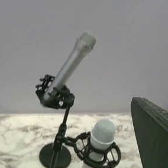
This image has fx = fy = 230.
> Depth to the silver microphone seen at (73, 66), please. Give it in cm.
About 60.7 cm.
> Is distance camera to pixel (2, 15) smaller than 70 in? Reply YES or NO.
YES.
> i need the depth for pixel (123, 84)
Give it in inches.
Depth: 40.8 in.
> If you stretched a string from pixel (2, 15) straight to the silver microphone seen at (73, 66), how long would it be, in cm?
30.5 cm
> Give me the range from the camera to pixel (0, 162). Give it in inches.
Approximately 28.7 in.
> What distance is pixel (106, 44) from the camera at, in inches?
35.2 in or so.
